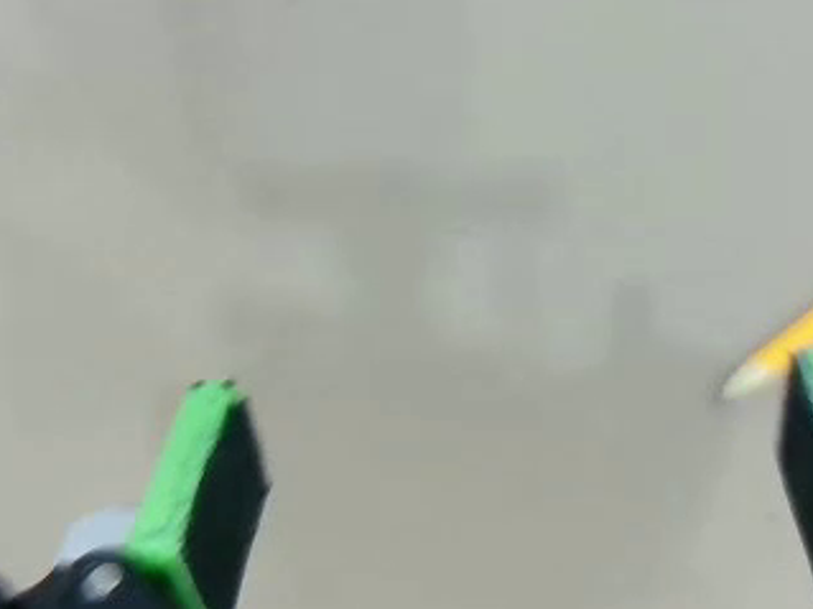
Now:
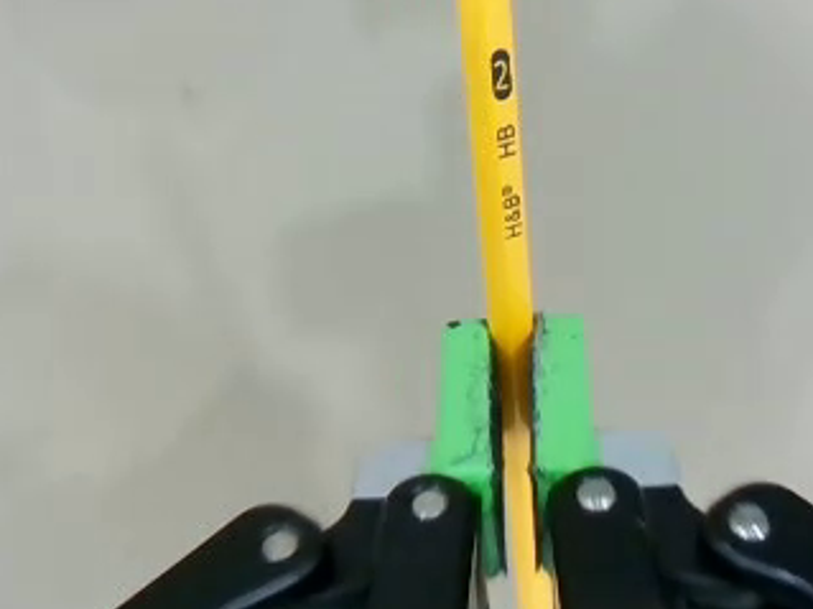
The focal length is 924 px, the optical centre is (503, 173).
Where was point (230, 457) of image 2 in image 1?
[691, 258]
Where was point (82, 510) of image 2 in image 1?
[544, 385]
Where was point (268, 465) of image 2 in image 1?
[727, 255]
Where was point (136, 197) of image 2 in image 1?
[553, 16]
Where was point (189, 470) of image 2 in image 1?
[654, 288]
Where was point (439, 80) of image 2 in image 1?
out of view
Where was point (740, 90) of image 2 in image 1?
out of view
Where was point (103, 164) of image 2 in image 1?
out of view
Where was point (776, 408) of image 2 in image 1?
out of view
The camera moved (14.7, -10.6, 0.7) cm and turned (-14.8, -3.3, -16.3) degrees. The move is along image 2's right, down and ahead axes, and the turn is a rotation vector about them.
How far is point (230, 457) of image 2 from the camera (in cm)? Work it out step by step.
In image 1: (691, 258)
Lens distortion: too large to triangulate
Depth ≈ 24.8 cm
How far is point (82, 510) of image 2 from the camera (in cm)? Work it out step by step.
In image 1: (544, 385)
Lens distortion: too large to triangulate
Depth ≈ 24.9 cm
